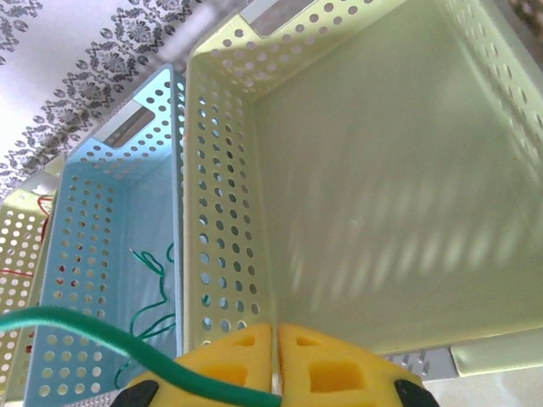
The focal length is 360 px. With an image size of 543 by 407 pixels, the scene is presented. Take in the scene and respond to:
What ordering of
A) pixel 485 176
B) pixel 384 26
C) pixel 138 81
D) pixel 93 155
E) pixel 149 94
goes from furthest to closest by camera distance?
pixel 138 81
pixel 93 155
pixel 149 94
pixel 384 26
pixel 485 176

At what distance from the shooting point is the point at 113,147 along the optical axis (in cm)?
42.9

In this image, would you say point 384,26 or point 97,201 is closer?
point 384,26

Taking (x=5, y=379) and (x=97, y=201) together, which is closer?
(x=97, y=201)

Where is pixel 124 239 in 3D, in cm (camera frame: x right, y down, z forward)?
(-18.5, 4.5, 44.6)

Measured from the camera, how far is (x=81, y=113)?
54.5 centimetres

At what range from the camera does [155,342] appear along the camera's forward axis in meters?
0.35

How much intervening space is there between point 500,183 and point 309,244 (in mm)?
133

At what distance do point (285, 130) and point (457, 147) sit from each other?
0.502ft

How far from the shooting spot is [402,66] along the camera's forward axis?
0.28 m

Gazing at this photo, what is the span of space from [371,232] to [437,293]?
0.192 feet

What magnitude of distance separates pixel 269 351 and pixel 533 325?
6.78 inches

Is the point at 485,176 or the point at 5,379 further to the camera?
the point at 5,379

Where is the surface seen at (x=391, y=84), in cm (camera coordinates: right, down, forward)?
(9.4, -9.3, 28.0)

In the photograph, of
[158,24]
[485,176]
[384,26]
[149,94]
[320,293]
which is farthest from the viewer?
[158,24]

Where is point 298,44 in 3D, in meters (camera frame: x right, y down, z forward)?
(0.024, -0.146, 0.327)

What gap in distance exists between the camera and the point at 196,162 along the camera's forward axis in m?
0.28

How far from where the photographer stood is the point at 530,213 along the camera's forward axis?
0.20 metres

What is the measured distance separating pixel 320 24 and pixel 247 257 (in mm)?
211

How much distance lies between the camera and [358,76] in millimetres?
303

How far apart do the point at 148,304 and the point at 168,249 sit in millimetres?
70

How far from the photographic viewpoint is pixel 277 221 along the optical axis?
0.31 metres

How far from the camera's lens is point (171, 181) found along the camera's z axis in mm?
427
